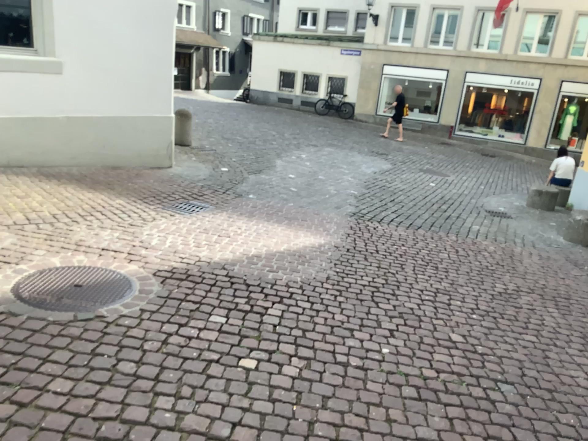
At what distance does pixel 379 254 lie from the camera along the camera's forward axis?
4781 mm

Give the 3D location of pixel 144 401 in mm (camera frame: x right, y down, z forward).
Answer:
(-623, 782, 2100)

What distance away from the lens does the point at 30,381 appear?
214cm

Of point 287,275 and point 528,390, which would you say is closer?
point 528,390

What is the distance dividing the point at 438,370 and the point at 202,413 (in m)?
1.36

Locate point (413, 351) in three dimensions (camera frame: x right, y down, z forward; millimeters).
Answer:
(738, 776, 2891)

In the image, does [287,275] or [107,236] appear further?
[107,236]

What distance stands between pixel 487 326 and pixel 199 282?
6.73 feet

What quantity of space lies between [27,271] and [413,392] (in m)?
2.58

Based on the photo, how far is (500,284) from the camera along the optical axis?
4.43 metres

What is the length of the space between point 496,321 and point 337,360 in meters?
1.51

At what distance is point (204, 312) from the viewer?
9.92 ft

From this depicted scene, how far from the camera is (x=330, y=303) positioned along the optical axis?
346cm

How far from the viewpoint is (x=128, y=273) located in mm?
3451

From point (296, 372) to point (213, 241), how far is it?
212 centimetres

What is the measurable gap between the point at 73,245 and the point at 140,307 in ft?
4.05

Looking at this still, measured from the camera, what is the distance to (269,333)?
9.45 feet

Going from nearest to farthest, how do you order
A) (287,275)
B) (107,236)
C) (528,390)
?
(528,390) < (287,275) < (107,236)

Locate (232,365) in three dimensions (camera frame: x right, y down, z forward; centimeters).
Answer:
(-29, 74, 249)

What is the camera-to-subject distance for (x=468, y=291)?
410 centimetres

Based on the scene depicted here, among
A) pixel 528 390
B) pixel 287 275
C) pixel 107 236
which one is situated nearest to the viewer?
pixel 528 390

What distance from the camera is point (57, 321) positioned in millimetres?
2684
